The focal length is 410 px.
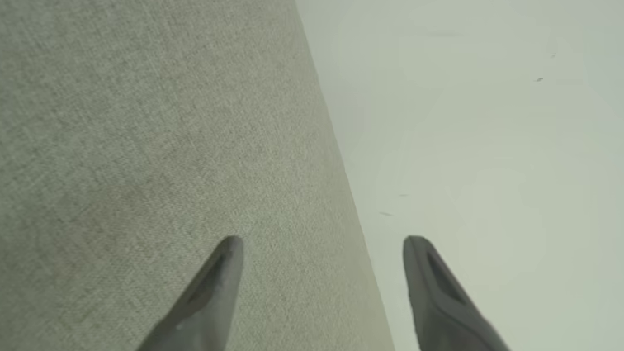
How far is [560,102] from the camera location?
1.713 ft

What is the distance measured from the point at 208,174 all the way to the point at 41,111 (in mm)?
72

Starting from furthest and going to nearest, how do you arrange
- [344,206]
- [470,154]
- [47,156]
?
[470,154]
[344,206]
[47,156]

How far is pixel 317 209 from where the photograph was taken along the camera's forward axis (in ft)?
0.951

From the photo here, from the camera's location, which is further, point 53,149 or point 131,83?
point 131,83

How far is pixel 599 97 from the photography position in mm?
507

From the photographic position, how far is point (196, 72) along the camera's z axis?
181 mm

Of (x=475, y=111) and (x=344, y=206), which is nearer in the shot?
(x=344, y=206)

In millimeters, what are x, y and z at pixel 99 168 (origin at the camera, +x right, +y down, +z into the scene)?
(-67, -2, 129)

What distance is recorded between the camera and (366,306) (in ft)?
1.272

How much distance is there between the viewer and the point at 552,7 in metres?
0.474

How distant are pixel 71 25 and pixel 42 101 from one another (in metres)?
0.028

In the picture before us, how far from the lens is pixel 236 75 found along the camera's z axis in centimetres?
21.2

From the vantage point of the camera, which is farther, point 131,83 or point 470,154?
point 470,154

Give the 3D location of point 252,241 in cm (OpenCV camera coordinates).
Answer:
(-3.0, 3.3, 19.8)

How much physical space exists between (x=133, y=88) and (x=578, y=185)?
0.616 m

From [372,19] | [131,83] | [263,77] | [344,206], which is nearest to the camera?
[131,83]

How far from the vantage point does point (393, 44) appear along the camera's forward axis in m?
0.534

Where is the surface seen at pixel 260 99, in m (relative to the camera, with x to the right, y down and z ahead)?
(-0.029, -0.043, 0.234)

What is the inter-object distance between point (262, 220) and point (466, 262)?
22.13 inches

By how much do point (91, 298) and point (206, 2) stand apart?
14.3cm

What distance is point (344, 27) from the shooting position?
0.536 metres

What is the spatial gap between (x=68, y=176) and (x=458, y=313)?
112 mm
